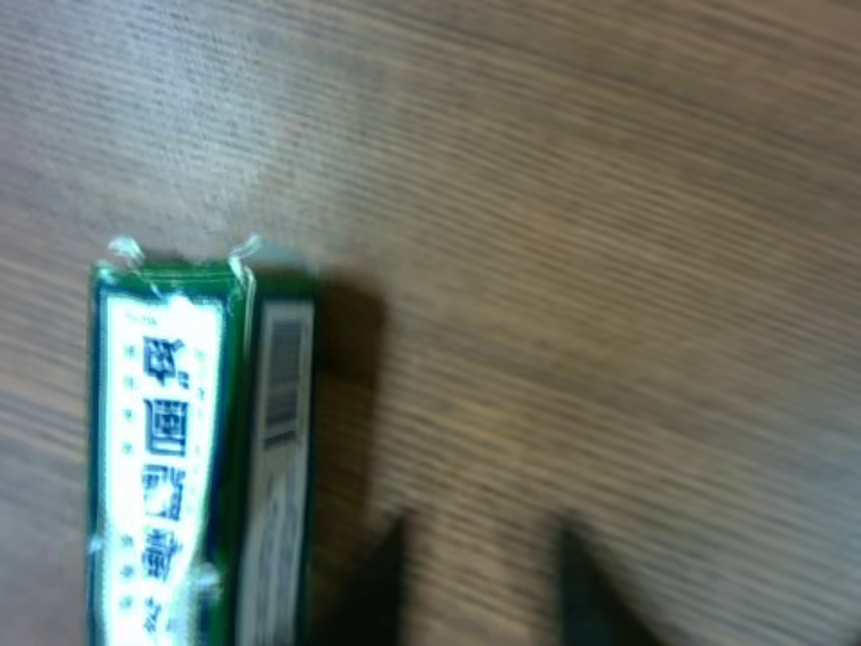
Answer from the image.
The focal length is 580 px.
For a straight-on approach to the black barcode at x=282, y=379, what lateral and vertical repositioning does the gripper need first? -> left: 1.4 inches and up: 0.7 inches
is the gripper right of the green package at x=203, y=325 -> yep
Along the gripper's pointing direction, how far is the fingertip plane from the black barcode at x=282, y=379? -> ~0.7 inches
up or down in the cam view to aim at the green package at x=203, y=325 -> up
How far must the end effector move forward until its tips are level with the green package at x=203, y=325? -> ~0.4 inches
